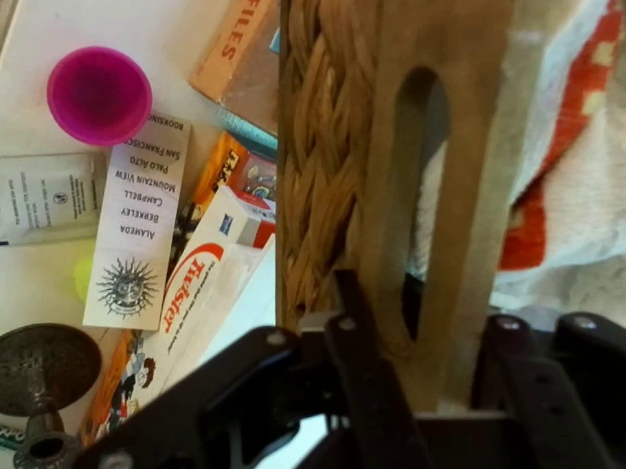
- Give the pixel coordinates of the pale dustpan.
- Can't see any pale dustpan
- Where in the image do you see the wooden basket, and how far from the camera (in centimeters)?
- column 326, row 157, 15.9 cm
